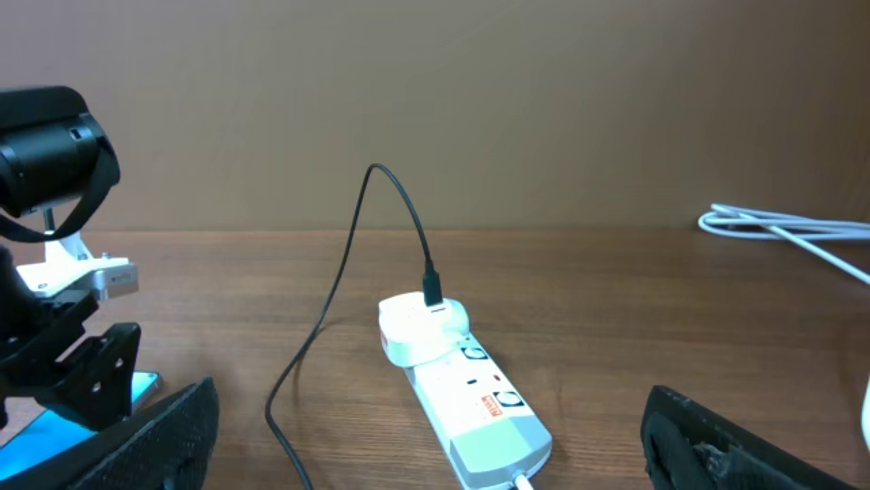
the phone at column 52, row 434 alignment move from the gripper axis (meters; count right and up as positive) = (-0.279, -0.190)
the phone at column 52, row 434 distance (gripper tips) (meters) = 0.373
